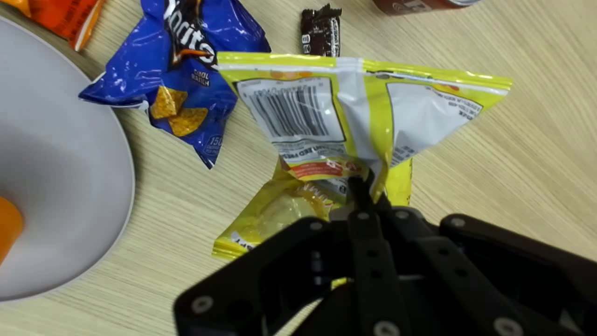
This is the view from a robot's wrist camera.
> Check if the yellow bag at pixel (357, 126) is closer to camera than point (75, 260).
Yes
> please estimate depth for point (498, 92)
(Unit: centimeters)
~11.9 cm
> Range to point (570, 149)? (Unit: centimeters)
~42.9 cm
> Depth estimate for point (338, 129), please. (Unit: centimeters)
~14.0 cm
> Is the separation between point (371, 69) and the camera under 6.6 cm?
No
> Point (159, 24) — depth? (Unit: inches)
~9.6 in
